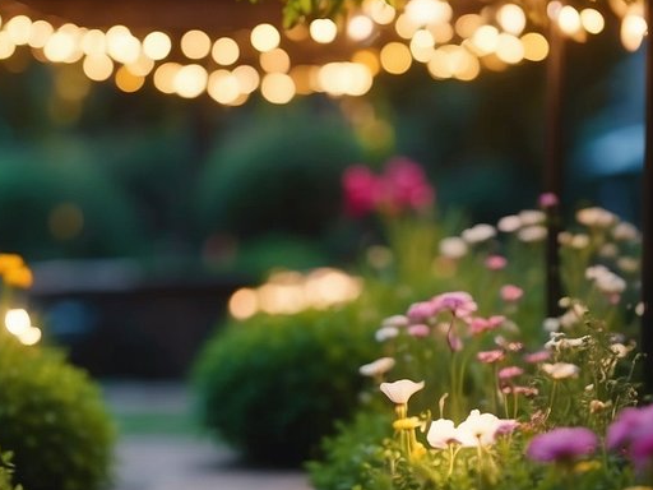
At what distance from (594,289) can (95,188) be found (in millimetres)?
11242

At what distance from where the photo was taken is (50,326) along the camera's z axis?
1187 centimetres

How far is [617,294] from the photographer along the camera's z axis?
17.8 feet

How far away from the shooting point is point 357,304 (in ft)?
25.0

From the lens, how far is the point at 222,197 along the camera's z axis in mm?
16004

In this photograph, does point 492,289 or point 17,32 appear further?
point 17,32

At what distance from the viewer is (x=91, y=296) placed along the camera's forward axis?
1335 cm

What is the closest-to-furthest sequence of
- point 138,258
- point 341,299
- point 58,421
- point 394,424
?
point 394,424 → point 58,421 → point 341,299 → point 138,258

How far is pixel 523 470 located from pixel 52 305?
10.6m

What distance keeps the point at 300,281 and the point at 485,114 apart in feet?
29.7

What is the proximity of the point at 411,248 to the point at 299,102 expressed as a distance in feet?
34.0

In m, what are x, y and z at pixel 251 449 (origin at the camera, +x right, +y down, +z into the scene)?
(-0.41, 1.13, 7.79)

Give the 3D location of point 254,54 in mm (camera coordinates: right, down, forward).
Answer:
(-492, -1298, 9645)

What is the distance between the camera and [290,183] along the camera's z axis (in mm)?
15661

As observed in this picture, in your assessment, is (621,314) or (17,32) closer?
(621,314)

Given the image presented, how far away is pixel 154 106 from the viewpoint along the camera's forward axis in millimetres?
19752

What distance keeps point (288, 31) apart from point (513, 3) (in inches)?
47.8

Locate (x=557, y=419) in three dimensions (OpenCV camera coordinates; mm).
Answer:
(595, 451, 3761)

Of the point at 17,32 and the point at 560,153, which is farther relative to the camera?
the point at 17,32

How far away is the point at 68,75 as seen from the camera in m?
18.8

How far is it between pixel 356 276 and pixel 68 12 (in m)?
2.53

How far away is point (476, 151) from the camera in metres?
18.8

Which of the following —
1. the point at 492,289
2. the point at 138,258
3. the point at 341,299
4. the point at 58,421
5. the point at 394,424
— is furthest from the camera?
the point at 138,258
